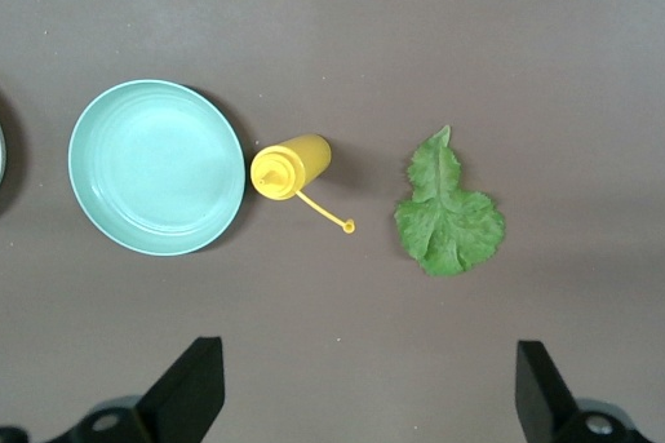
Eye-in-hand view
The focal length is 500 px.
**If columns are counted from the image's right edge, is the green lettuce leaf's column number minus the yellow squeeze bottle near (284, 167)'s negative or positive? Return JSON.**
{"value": "negative"}

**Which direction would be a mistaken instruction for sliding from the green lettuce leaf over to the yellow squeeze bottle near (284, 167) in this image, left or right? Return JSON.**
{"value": "right"}

